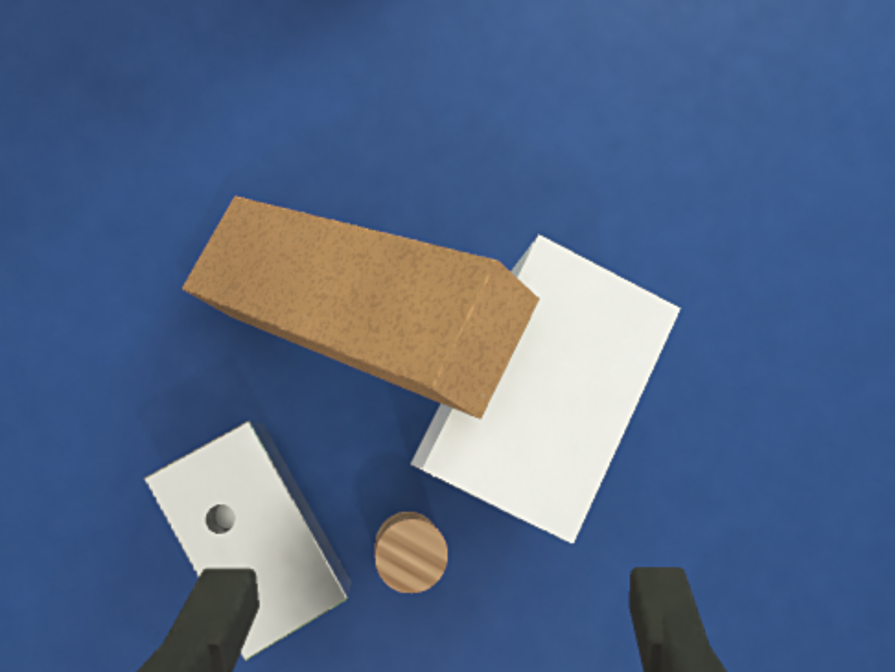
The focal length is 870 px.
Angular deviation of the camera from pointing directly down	9 deg
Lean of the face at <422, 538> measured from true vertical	90 deg
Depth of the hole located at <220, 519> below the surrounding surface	0.7 in
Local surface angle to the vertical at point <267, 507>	90 deg
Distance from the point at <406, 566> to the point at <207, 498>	2.8 in
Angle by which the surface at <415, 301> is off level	45 deg
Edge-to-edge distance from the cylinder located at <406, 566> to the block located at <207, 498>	0.5 in
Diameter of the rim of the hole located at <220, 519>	0.4 in
